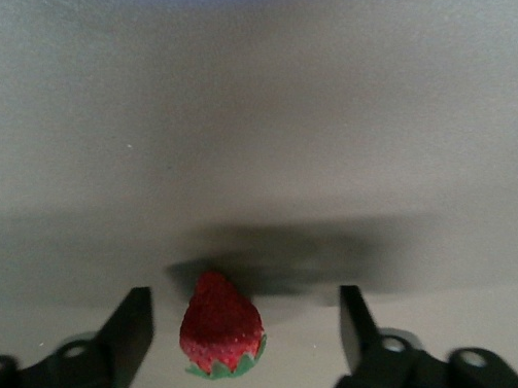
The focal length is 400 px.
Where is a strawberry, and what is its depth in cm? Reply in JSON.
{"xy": [222, 339], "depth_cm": 14.1}
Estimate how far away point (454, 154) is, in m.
0.13
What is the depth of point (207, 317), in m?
0.14
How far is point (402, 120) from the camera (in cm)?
12.5
